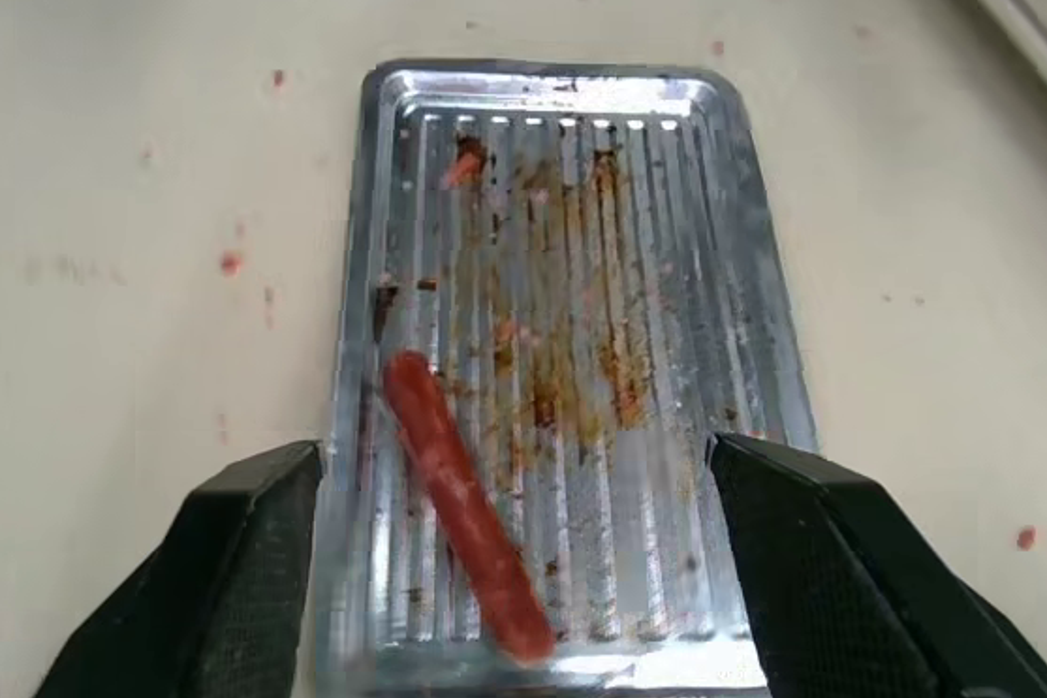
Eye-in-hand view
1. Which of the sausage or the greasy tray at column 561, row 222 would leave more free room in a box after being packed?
The sausage
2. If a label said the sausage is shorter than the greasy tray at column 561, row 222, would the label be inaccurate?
No
